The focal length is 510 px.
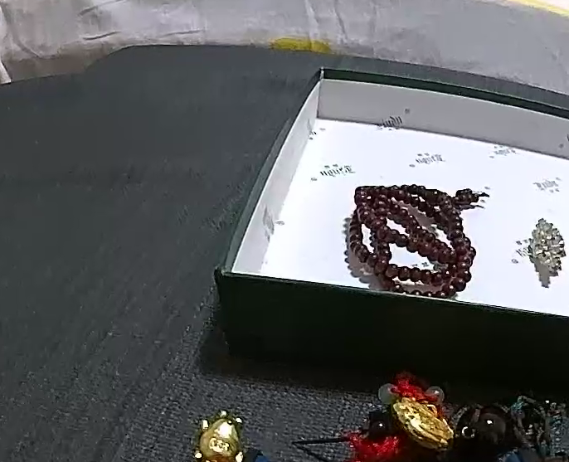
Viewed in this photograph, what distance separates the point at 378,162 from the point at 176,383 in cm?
17.2

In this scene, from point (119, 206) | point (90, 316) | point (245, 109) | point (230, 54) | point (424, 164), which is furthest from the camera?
point (230, 54)

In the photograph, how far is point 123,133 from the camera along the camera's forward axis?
31.7 centimetres

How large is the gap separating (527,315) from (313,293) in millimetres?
63

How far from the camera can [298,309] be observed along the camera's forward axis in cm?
15.1

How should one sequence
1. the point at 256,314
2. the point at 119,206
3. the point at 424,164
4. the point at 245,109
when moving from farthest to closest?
the point at 245,109 → the point at 424,164 → the point at 119,206 → the point at 256,314

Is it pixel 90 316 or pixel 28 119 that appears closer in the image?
pixel 90 316

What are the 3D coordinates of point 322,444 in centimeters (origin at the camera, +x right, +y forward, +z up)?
(1.0, 14.1, -6.2)

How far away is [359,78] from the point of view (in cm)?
31.6

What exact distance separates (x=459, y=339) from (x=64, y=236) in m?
0.181

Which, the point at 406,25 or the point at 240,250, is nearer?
the point at 240,250

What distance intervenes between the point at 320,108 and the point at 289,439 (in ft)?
0.764

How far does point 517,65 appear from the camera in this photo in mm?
516

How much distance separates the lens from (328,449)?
0.139 m

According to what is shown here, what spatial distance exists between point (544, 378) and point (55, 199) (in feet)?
0.803

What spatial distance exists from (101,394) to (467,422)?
0.383 feet

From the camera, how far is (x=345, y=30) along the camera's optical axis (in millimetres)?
562

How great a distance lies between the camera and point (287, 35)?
1.903 feet

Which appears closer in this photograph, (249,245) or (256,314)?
(256,314)

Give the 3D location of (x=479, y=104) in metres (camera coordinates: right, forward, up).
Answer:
(0.119, 0.306, 0.085)

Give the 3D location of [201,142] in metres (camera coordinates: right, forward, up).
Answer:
(-0.050, 0.303, 0.054)

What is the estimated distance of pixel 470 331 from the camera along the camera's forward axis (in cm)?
14.3

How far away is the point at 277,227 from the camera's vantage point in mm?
228
